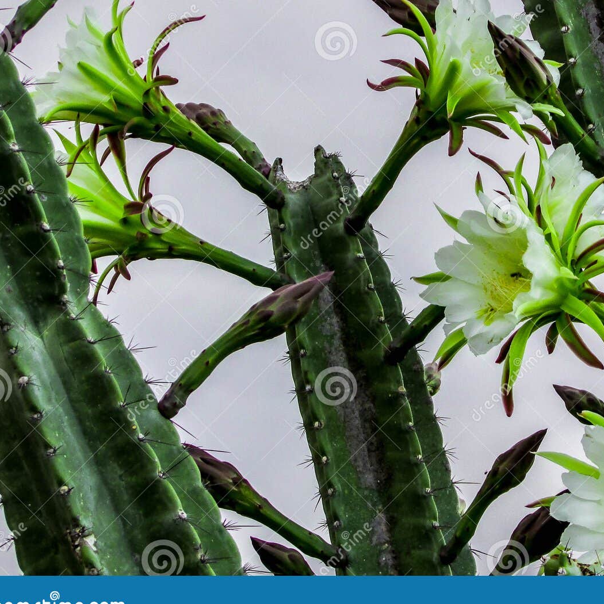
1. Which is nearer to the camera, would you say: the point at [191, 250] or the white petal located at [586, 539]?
the white petal located at [586, 539]
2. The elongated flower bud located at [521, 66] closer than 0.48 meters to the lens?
no
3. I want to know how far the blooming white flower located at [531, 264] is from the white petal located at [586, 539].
about 0.196 meters
